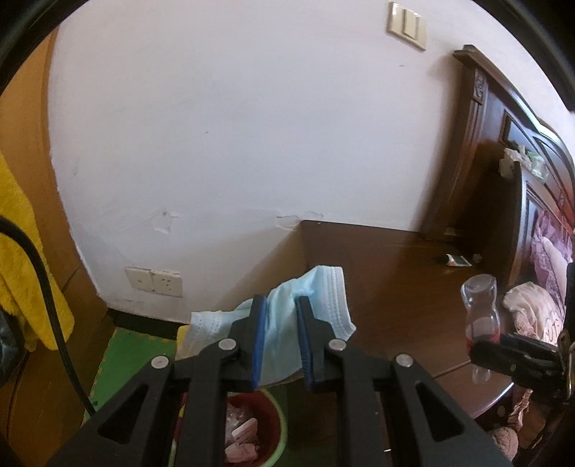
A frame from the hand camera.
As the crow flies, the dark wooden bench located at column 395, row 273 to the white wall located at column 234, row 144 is 0.357 m.
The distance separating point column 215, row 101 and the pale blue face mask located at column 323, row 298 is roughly 0.350 m.
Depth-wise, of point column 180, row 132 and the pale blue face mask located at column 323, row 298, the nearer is the pale blue face mask located at column 323, row 298.
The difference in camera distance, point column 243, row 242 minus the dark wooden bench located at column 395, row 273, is 0.130 m.
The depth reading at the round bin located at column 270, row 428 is 0.368 m.
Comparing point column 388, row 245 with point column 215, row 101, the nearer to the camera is point column 215, row 101.
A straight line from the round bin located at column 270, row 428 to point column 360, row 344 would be 0.352 m long.
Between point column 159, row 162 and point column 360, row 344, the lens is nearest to point column 360, row 344.
